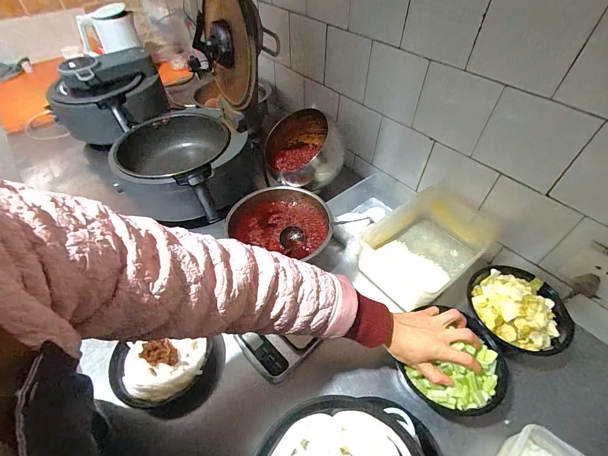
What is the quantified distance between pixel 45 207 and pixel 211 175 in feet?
1.677

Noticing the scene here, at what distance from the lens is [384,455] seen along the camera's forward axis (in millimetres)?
279

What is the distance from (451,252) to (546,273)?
18.1 cm

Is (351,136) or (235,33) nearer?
(235,33)

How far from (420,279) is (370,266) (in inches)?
4.70

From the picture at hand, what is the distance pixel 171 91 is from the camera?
4.007 ft

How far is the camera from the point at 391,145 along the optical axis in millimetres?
844

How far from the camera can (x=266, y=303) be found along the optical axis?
0.348 meters

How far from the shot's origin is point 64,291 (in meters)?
0.198

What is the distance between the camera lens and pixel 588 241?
544 mm

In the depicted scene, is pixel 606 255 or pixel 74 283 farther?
pixel 606 255

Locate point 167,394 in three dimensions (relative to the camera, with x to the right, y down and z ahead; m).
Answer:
(-0.227, 0.276, 0.503)

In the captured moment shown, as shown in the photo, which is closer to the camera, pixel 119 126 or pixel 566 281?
pixel 566 281

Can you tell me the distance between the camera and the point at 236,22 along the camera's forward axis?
2.116ft

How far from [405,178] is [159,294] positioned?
800mm

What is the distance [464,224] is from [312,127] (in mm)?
473

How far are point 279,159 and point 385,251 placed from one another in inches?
14.78

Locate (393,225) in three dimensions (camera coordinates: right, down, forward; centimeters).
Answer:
(21.0, -0.5, 71.4)

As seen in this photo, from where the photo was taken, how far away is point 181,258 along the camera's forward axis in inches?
10.82

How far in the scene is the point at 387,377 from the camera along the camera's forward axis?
557 millimetres

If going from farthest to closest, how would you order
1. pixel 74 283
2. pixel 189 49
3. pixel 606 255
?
pixel 189 49 > pixel 606 255 > pixel 74 283

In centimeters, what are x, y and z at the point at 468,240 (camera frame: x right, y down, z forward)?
(39.4, 2.9, 72.7)

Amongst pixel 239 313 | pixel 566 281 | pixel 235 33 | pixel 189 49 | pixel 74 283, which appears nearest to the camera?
pixel 74 283
